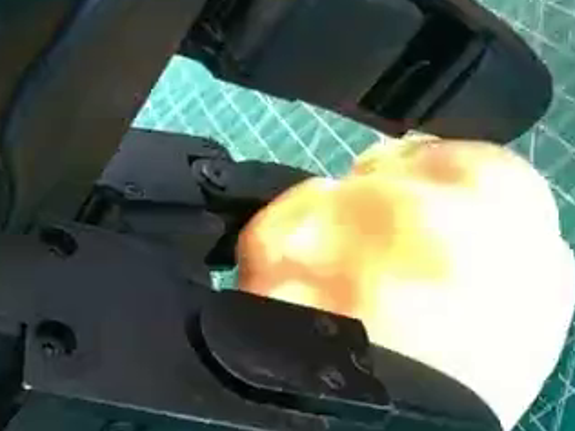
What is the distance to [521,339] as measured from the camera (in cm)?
11.2

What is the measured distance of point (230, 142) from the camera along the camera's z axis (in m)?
0.26

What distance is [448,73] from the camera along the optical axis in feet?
0.41

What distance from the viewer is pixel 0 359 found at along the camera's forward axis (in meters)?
0.06

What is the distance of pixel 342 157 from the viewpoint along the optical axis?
22.4 cm

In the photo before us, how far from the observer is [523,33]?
0.21 m

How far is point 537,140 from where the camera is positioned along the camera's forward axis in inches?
7.41
